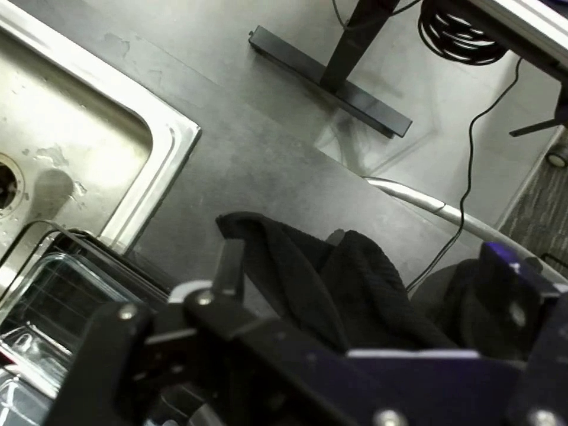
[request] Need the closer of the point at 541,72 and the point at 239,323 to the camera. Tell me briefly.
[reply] The point at 239,323 is nearer.
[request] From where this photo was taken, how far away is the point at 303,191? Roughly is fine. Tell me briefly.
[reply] Depth: 24 in.
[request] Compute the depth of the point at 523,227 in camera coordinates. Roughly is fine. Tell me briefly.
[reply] It's 61 in away.
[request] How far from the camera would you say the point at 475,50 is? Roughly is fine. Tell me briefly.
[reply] It's roughly 27 in from the lens.
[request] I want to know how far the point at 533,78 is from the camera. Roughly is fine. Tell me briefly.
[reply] The depth is 62 in.
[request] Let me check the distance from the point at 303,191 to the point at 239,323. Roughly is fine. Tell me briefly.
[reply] roughly 20 in
